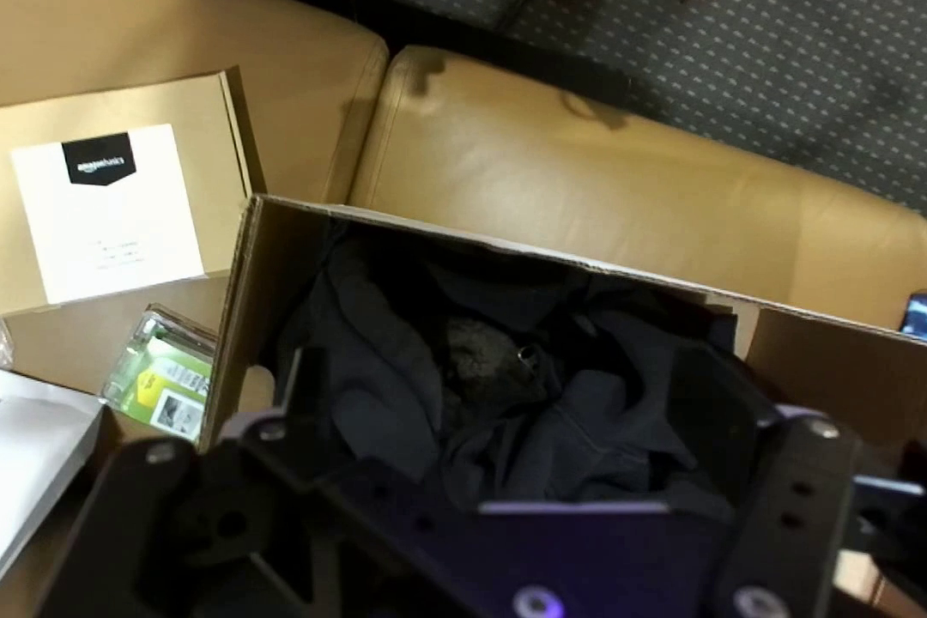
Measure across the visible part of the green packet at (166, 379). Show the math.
Physical size ~ 9.5 cm
Endpoints: (145, 423), (194, 324)
Size in pixels = sqrt((194 - 145)**2 + (423 - 324)**2) = 110 px
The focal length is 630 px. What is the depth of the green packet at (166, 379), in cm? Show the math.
Distance = focal length * physical size / size in pixels = 630 * 9.5 / 110 = 54.4 cm
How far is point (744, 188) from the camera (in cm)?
60.4
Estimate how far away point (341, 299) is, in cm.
32.8
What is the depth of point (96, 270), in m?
0.527
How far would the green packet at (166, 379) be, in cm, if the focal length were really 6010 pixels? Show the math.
Distance = focal length * physical size / size in pixels = 6010 * 9.5 / 110 = 519.0 cm
